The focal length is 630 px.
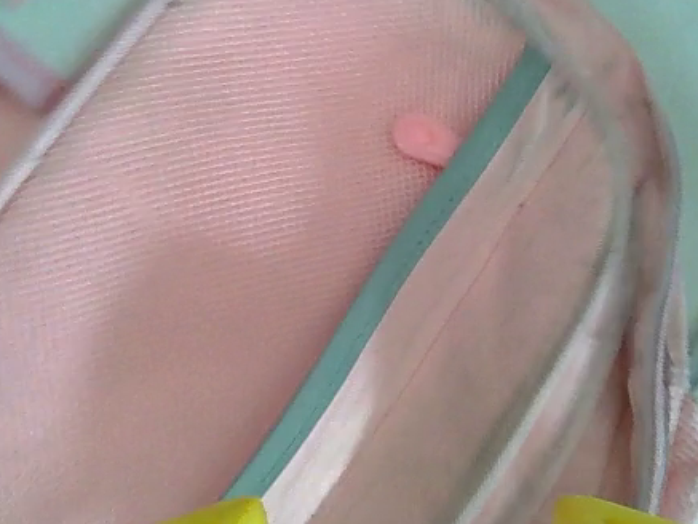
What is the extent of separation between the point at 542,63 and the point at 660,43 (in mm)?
153

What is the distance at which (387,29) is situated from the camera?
202 mm

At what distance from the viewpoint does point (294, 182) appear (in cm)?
19.4

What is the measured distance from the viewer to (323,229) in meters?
0.194

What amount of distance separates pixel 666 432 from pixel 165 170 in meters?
0.186

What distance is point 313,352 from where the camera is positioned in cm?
18.7

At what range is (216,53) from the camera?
0.193 m

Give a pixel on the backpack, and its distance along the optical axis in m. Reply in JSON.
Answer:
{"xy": [206, 313], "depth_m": 0.181}

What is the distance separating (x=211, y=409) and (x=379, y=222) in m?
0.074

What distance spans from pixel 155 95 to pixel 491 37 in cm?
10.9

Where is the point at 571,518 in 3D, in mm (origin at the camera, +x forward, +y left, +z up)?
(79, -29, -34)

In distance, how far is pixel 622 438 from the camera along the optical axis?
208 mm

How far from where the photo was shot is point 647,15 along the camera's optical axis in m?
0.323

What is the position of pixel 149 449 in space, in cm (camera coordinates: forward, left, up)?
(16.9, 5.3, -5.0)

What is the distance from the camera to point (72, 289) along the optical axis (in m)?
0.173
